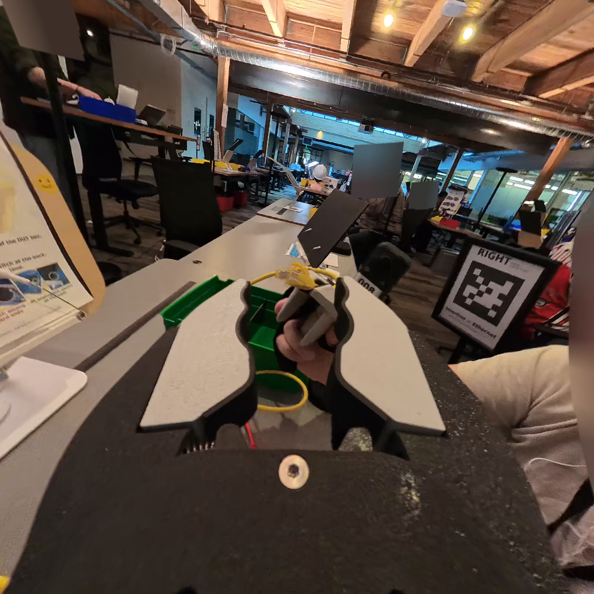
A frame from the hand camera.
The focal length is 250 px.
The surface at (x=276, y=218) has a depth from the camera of 202 centimeters.
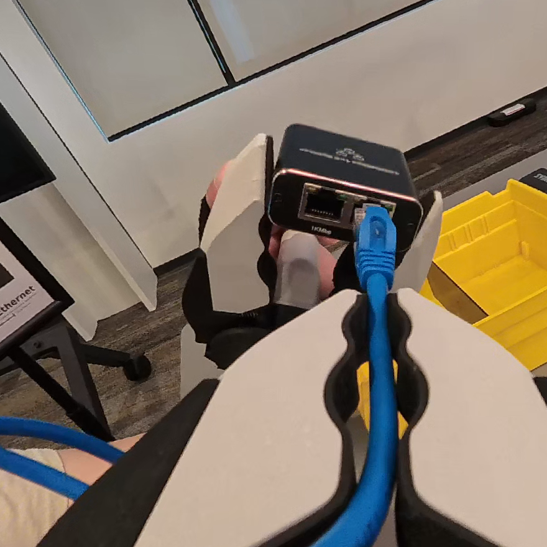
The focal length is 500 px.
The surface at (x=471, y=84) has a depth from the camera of 296 centimeters.
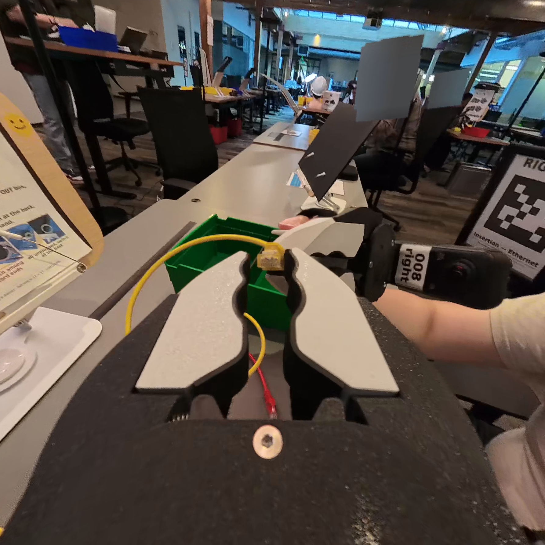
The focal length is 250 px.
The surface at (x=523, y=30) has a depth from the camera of 441 centimeters.
